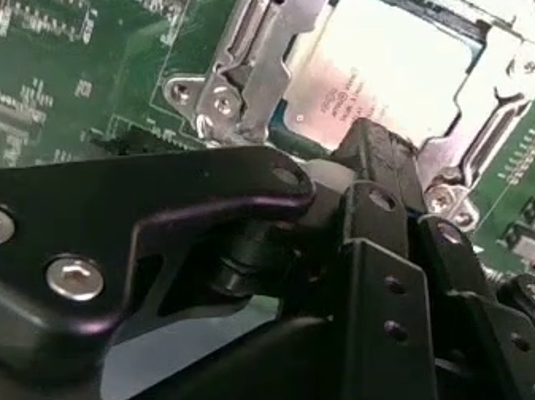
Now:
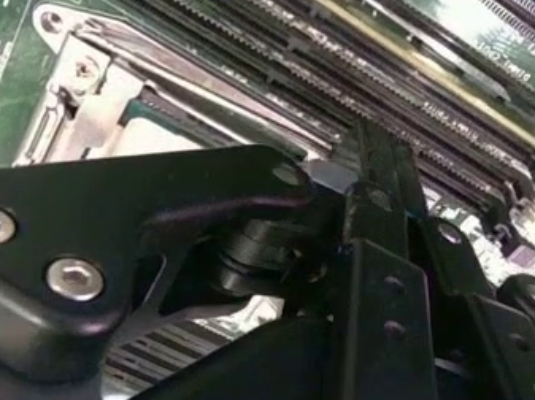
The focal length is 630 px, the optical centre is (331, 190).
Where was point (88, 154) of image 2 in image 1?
[294, 42]
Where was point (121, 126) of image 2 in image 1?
[331, 5]
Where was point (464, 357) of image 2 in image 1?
on the gripper
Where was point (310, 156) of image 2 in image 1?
[522, 20]
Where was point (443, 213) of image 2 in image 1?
out of view
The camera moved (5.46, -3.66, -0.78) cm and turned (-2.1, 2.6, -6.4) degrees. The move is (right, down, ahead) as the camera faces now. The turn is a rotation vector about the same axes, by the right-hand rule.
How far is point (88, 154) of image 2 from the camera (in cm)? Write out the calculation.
Same point in image 1: (294, 42)
Lens distortion: small
Without the rotation = (294, 42) rotated by (2.1, -2.6, 6.4) degrees = (283, 12)
Disparity in x = 283 - 88 = 195 px
Pixels from centre = 283 - 331 = -48 px
Depth = (focal length * move right - pixels from centre * move ahead) / disparity = (630 * 5.46 - (-48) * (-0.78)) / 195 = (3439.8 - 37.44) / 195 = 3402.36 / 195 = 17.4 cm
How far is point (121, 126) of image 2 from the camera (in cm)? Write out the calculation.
Same point in image 1: (331, 5)
Lens distortion: small
Without the rotation = (331, 5) rotated by (2.1, -2.6, 6.4) degrees = (324, -21)
Disparity in x = 324 - 121 = 203 px
Pixels from centre = 324 - 331 = -7 px
Depth = (focal length * move right - pixels from centre * move ahead) / disparity = (630 * 5.46 - (-7) * (-0.78)) / 203 = (3439.8 - 5.46) / 203 = 3434.34 / 203 = 16.9 cm
